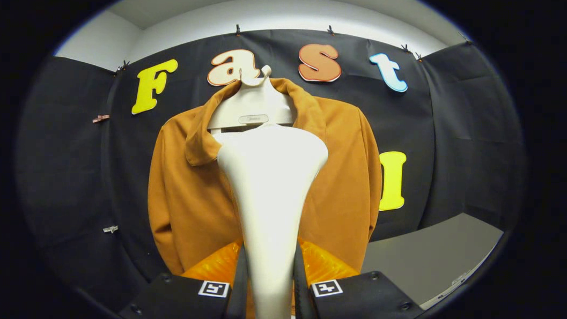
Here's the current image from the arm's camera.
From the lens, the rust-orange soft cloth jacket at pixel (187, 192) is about 9.9 inches away.
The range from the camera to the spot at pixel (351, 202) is 10.1 inches.
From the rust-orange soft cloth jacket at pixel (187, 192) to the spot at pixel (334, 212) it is 9.4 inches.
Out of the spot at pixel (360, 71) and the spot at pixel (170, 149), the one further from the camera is the spot at pixel (360, 71).
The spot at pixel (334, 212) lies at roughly 10.0 inches from the camera.
